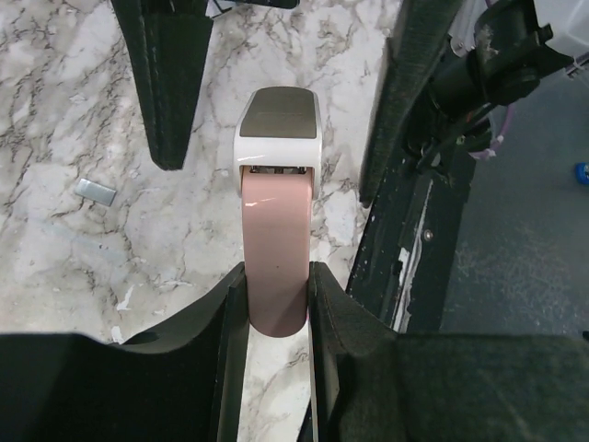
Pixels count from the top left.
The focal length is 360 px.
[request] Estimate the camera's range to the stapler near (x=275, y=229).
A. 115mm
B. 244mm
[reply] A. 115mm
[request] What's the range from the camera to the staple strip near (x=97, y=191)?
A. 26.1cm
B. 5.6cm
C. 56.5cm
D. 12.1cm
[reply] A. 26.1cm
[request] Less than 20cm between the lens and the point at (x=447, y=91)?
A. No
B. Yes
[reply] A. No
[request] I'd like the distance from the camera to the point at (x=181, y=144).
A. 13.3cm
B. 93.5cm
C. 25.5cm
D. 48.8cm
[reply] A. 13.3cm
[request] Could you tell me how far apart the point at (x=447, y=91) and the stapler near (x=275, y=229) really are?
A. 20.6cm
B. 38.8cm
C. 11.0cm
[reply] B. 38.8cm
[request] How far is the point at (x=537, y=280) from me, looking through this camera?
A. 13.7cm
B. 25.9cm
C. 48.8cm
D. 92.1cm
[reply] C. 48.8cm
